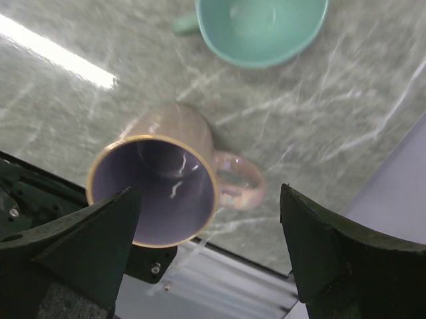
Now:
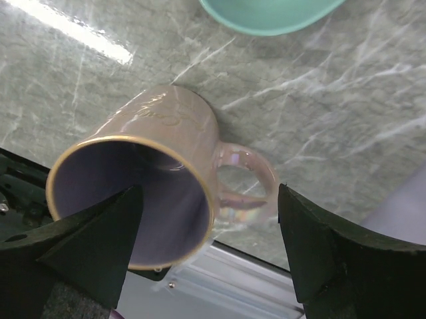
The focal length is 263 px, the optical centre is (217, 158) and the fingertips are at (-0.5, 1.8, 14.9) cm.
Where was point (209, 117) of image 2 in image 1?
[207, 129]
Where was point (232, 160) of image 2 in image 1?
[225, 166]
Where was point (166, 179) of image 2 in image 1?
[166, 182]
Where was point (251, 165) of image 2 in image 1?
[241, 170]
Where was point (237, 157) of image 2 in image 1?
[229, 164]
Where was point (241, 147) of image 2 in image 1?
[232, 155]
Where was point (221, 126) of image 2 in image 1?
[214, 138]
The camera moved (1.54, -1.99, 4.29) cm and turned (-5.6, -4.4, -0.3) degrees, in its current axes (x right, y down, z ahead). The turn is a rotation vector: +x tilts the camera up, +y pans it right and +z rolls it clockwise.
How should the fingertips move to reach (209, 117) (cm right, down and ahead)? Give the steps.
Match in image 1: (207, 129)
Lens distortion: small
Corrected for the turn = (207, 129) rotated by (5.6, 4.4, 0.3) degrees = (227, 103)
Shift in x = 227 − 209 = 18 px
Pixels from centre = 227 − 217 = 10 px
Depth = (focal length × move right − pixels from centre × move ahead) / shift = (263 × 1.54 − 10 × 4.29) / 18 = (405.02 − 42.9) / 18 = 362.12 / 18 = 20.1 cm
Right of the camera = (x − centre x) × depth / focal length = (209 − 217) × 20.1 / 263 = -0.6 cm
Down from the camera = (y − centre y) × depth / focal length = (117 − 158) × 20.1 / 263 = -3.1 cm
From the fingertips = (right, down, depth) − fingertips = (-0.6, -3.1, 20.1) − (-0.5, 1.8, 14.9) = (-0.1, -4.9, 5.2) cm
Would the fingertips close on that exact spot? no
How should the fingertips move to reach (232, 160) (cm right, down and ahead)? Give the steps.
Match in image 1: (225, 166)
Lens distortion: small
Corrected for the turn = (225, 166) rotated by (5.6, 4.4, 0.3) degrees = (245, 140)
Shift in y = 140 − 160 = -20 px
Pixels from centre = 140 − 158 = -18 px
Depth = (focal length × move down − pixels from centre × move ahead) / shift = (263 × (-1.99) − (-18) × 4.29) / (-20) = (-523.37 − (-77.22)) / (-20) = -446.15 / (-20) = 22.3 cm
Right of the camera = (x − centre x) × depth / focal length = (232 − 217) × 22.3 / 263 = 1.3 cm
Down from the camera = (y − centre y) × depth / focal length = (160 − 158) × 22.3 / 263 = 0.2 cm
From the fingertips = (right, down, depth) − fingertips = (1.3, 0.2, 22.3) − (-0.5, 1.8, 14.9) = (1.8, -1.6, 7.4) cm
Would the fingertips close on that exact spot? no
